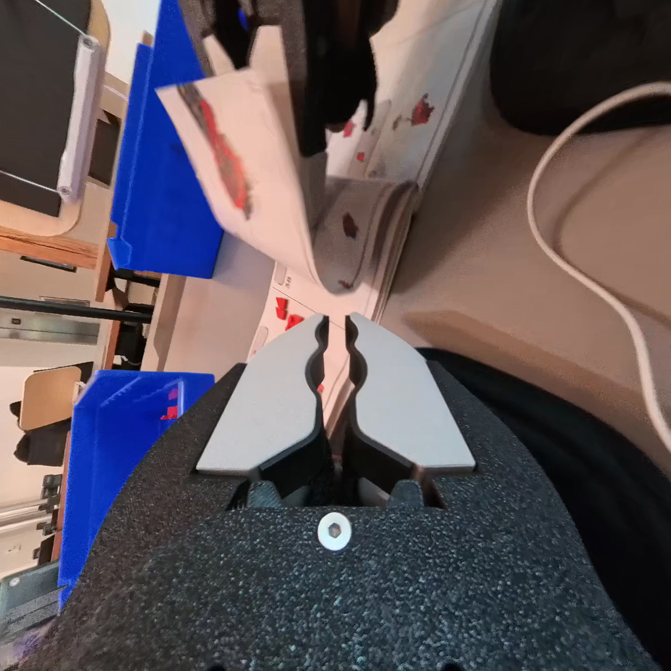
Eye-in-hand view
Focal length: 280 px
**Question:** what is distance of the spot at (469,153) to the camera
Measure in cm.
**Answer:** 13 cm, roughly.

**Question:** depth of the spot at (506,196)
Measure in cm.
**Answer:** I'd say 12 cm.

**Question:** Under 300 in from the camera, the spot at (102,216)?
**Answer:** Yes

